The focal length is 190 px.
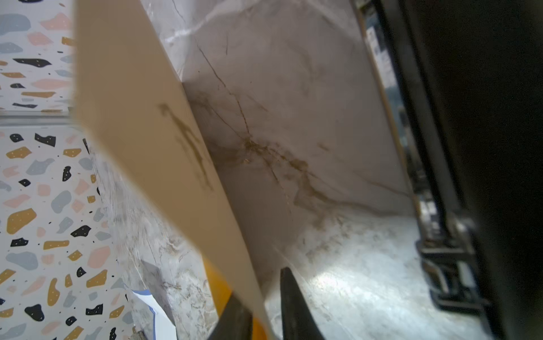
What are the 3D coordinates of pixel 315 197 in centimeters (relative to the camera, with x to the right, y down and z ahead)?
(3.1, 1.7, 12.2)

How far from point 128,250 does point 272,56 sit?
0.547 meters

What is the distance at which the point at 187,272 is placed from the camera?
10.68 inches

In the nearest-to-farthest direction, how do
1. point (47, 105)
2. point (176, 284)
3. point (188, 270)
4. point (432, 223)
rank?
point (432, 223) → point (188, 270) → point (176, 284) → point (47, 105)

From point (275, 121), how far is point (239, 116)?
0.116 feet

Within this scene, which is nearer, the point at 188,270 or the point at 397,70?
the point at 397,70

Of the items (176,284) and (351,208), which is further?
(176,284)

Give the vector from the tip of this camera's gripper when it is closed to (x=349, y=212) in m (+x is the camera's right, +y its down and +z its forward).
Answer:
(0.047, -0.027, 0.015)

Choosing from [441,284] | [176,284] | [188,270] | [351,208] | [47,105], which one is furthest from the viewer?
[47,105]

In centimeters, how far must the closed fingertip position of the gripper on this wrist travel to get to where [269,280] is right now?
7.9

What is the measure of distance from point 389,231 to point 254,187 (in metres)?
0.094

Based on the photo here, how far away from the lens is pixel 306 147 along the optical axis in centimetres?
12.0

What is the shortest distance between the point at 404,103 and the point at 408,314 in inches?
3.95

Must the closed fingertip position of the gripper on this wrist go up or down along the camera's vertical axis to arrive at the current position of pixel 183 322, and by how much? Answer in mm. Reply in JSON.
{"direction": "down", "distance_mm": 188}

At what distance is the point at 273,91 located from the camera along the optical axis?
0.128 metres

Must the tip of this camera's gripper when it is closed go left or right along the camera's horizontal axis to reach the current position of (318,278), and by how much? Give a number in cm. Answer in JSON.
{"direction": "right", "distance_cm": 3.5}

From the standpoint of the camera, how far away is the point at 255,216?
0.160m

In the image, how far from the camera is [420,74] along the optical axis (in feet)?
0.241

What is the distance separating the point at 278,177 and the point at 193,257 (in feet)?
0.600

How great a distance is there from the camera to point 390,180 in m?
0.094

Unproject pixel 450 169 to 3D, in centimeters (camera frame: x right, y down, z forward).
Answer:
(7.1, 0.0, 7.4)

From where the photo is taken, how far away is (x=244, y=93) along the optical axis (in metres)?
0.145

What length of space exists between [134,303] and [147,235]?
33.6 cm

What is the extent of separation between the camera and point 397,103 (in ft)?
0.264

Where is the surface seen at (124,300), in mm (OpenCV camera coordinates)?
(-491, 419, 650)

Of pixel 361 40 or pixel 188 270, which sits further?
pixel 188 270

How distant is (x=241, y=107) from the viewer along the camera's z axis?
14.9 cm
